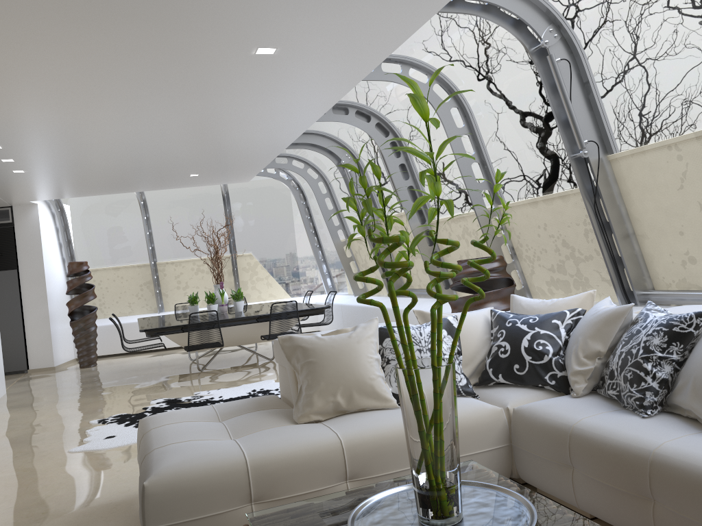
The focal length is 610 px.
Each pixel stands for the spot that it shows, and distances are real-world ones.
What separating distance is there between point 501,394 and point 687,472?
128 centimetres

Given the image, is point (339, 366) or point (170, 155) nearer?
point (339, 366)

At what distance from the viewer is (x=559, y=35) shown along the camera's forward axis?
15.1 feet

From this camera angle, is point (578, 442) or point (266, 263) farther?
point (266, 263)

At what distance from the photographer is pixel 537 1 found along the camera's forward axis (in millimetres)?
4499

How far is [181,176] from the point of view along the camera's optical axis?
930cm

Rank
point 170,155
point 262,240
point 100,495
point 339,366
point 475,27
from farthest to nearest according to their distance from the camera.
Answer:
point 262,240
point 170,155
point 475,27
point 100,495
point 339,366

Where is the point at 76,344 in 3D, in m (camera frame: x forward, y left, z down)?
(10.32, 4.66, 1.39)

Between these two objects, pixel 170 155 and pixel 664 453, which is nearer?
pixel 664 453

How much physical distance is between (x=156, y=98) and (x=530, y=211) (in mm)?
3562

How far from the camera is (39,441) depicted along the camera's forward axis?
5.46m

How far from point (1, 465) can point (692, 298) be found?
540 cm

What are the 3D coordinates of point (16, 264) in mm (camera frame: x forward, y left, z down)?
(10496, 5770, 18)

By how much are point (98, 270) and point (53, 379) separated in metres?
2.90

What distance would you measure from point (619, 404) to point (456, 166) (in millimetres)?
4156

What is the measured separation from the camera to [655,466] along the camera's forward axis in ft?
7.62

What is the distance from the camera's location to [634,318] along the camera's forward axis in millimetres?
3354

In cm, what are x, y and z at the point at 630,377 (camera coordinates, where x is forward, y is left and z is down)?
(281, -129, 53)

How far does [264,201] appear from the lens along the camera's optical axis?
11906 millimetres

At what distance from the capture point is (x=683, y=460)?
7.30 feet

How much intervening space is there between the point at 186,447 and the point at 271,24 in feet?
8.74

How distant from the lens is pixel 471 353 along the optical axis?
146 inches

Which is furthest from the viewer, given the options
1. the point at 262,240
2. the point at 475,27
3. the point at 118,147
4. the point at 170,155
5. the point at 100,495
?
the point at 262,240
